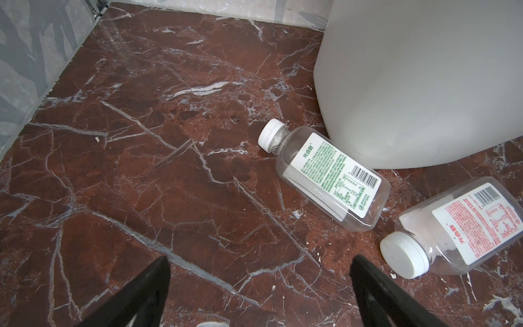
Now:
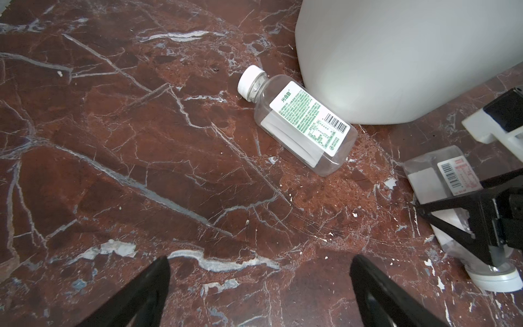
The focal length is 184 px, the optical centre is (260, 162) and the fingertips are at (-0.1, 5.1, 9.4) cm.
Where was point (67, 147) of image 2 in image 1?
[101, 213]
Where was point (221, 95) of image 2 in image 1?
[242, 146]
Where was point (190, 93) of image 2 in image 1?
[212, 147]
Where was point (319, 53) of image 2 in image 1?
[342, 104]
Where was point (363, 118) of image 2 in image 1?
[396, 164]
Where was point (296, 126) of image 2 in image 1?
[321, 185]
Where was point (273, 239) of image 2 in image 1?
[302, 308]
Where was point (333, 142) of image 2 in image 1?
[362, 200]
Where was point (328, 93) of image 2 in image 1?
[354, 142]
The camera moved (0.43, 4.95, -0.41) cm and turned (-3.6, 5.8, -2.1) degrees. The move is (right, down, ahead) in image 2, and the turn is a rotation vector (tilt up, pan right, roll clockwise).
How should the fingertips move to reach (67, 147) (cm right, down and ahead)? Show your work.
In image 1: (101, 213)
Lens distortion: small, but non-square pixels can throw off triangulation
Estimated depth ~ 19.8 cm
Right of the camera ~ -20.9 cm
Down from the camera ~ -1.5 cm
From the fingertips = (right, down, depth) - fingertips = (-20.9, -1.5, 19.8) - (-0.1, 5.1, 9.4) = (-20.8, -6.6, 10.4) cm
Would the fingertips close on that exact spot? no
